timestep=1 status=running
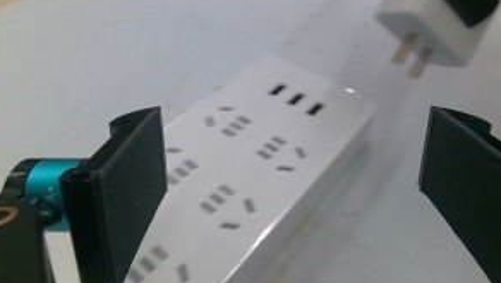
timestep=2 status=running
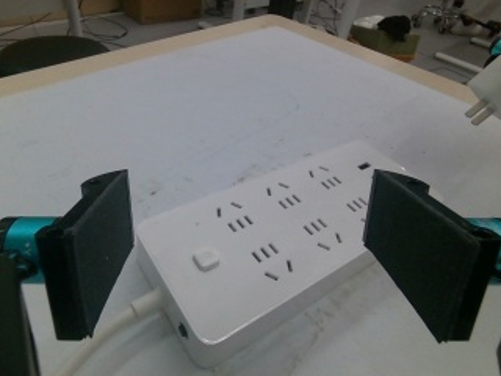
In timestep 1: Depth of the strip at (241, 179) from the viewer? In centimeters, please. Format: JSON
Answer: {"answer_cm": 18.7}
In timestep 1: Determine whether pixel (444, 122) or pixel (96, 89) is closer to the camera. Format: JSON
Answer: {"answer": "pixel (444, 122)"}
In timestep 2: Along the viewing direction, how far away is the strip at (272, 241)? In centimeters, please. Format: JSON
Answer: {"answer_cm": 20.9}
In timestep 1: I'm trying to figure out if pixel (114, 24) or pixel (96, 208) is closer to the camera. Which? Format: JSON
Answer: {"answer": "pixel (96, 208)"}
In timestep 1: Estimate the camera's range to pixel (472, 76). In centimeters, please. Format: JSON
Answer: {"answer_cm": 29.1}
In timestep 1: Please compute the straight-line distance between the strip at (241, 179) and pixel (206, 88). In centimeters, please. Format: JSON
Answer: {"answer_cm": 11.5}
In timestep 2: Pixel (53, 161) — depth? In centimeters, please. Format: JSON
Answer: {"answer_cm": 26.9}
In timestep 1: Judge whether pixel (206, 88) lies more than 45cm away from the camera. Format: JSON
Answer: {"answer": false}
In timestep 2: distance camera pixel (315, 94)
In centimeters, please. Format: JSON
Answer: {"answer_cm": 43.2}
